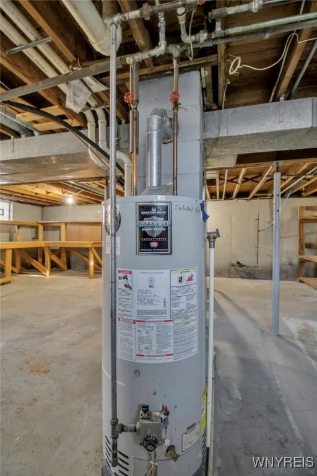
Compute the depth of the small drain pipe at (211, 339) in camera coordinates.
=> 135.1cm
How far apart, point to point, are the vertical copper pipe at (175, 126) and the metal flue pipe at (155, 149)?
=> 21.8cm
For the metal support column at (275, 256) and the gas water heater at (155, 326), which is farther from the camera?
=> the metal support column
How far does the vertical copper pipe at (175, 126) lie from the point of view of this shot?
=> 138.3cm
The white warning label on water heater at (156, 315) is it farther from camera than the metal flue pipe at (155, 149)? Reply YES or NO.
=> NO
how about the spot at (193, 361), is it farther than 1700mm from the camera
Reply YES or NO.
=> NO
